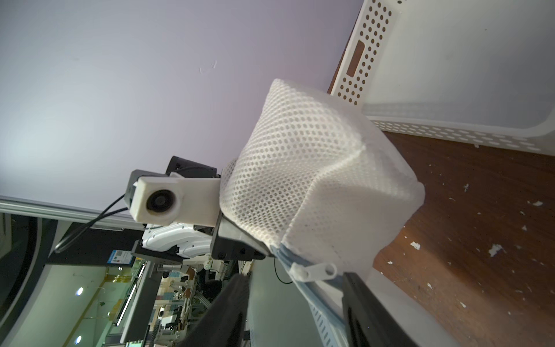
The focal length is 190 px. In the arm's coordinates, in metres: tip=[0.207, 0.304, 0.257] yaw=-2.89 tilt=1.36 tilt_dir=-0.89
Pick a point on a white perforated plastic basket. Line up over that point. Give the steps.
White perforated plastic basket: pixel (448, 68)
Where the gripper would land: (515, 306)
Offset right in the image ≈ 0.075 m (measured in the arm's xy plane; from this camera angle, the point appears left of the landing spot)
Offset up in the image ≈ 0.277 m
Image right, in the arm's axes = (cos(yaw), sin(yaw)) = (cos(-2.89), sin(-2.89)) = (-0.969, -0.249)
Image up, in the arm's axes = (-sin(yaw), cos(yaw)) = (0.249, -0.969)
Move = offset right × image right + offset up × image up = 0.075 × (-0.969, -0.249) + 0.277 × (0.249, -0.969) = (-0.004, -0.287) m
Goal = tip + move = (0.207, 0.304) + (-0.004, -0.287) = (0.203, 0.017) m
Distance to move = √((-0.004)² + (-0.287)²) = 0.287 m
Lined up to begin with (within 0.02 m)? 0.287 ≥ 0.02, so no
